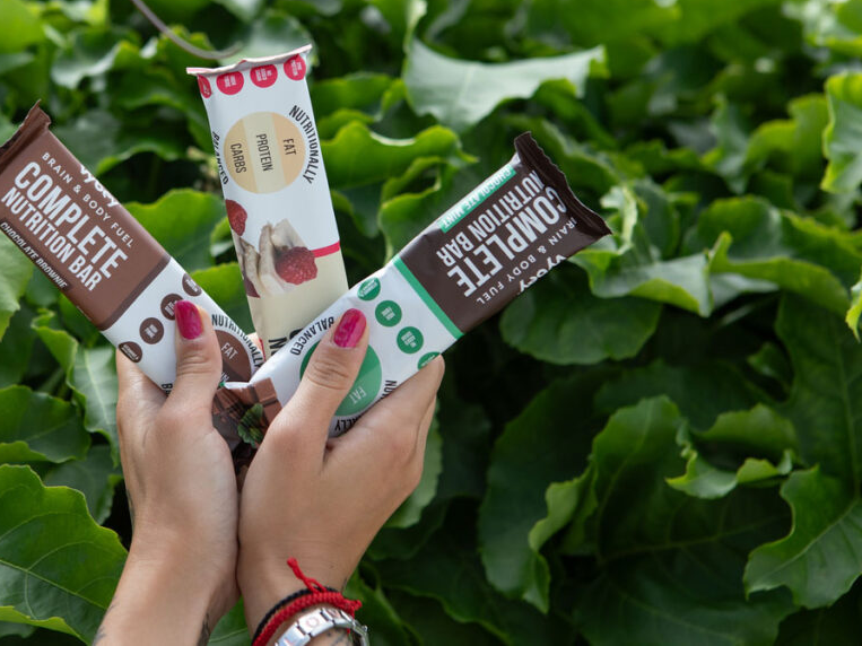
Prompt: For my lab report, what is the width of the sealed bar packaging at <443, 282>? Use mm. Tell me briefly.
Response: That'd be about 41 millimeters.

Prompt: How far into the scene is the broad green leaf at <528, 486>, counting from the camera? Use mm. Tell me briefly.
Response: Roughly 710 millimeters.

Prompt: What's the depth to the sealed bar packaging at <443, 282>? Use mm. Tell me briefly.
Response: Roughly 545 millimeters.

